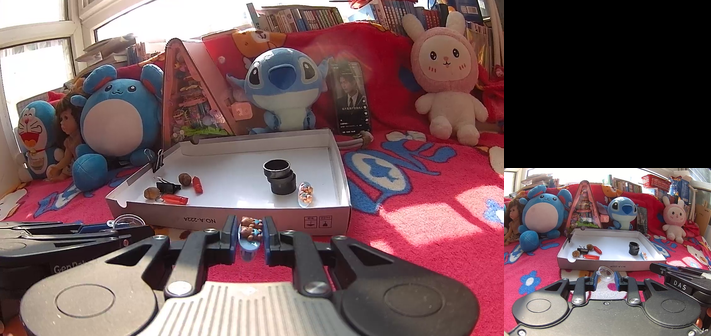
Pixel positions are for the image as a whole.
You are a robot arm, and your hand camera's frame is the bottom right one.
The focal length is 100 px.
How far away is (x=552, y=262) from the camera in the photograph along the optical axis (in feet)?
0.782

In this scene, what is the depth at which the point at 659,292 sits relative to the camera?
0.063m

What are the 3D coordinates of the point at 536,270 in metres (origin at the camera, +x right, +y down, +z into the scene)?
(-0.184, 0.056, 0.200)

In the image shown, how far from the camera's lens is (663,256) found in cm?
26.3

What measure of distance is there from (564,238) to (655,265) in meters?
0.361

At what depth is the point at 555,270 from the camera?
0.708ft

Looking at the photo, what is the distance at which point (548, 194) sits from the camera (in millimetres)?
309

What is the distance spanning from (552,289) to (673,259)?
1.308ft

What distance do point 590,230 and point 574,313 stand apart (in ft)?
1.274

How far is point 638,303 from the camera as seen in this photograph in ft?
0.183

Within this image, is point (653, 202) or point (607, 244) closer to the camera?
point (607, 244)

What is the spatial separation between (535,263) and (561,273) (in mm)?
94

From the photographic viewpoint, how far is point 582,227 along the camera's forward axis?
0.410 meters

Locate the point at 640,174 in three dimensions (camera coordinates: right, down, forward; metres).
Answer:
(0.265, -0.593, 0.564)

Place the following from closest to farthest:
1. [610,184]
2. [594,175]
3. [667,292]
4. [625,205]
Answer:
[667,292], [625,205], [610,184], [594,175]

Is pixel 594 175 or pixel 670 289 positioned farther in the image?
pixel 594 175

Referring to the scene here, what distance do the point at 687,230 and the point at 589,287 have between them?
746 millimetres

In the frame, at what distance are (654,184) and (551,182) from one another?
636 millimetres

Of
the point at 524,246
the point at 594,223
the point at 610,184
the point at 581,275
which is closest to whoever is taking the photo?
the point at 581,275

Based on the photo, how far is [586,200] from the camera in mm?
368

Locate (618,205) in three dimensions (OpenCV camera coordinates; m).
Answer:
(0.052, -0.189, 0.387)

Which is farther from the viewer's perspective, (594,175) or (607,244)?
(594,175)

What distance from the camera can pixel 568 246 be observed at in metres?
0.302
